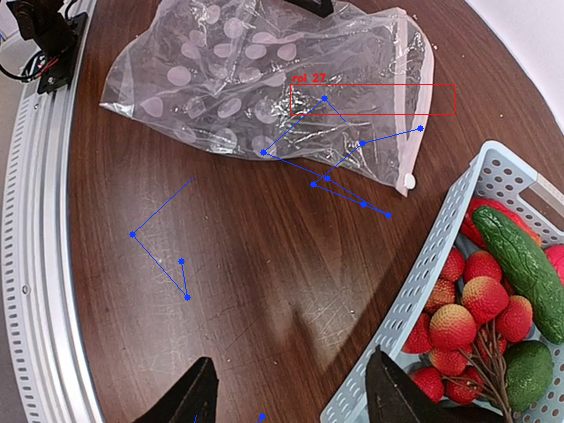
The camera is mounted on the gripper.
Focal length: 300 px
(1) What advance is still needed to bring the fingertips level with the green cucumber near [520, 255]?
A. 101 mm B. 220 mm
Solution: A
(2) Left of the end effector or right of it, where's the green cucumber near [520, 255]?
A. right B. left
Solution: A
